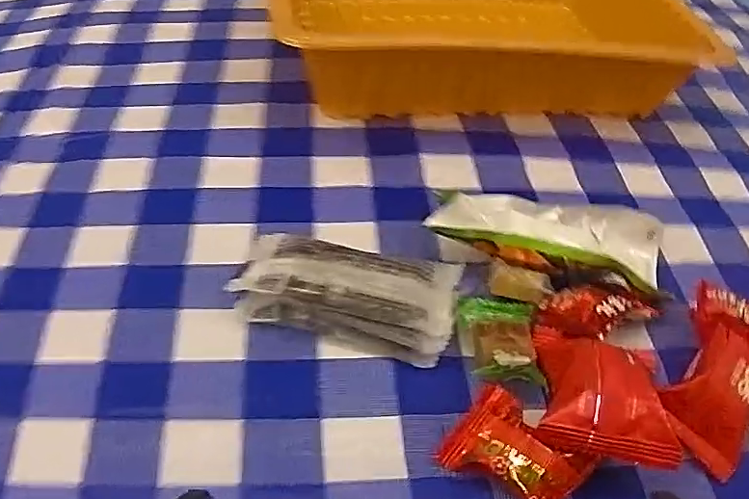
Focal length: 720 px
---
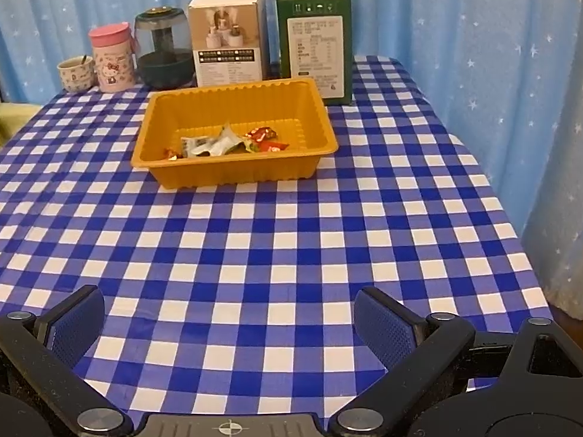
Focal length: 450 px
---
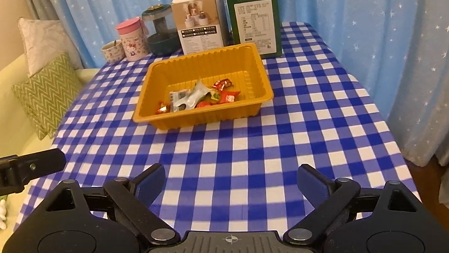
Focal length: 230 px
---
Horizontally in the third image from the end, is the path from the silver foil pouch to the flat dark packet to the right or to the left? Left.
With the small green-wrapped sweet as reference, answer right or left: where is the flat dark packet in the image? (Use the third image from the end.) Left.
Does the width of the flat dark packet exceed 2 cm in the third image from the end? Yes.
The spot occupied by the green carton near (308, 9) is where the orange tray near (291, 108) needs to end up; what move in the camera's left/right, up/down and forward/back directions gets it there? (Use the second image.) Right 2.6 cm; up 16.1 cm; back 4.6 cm.
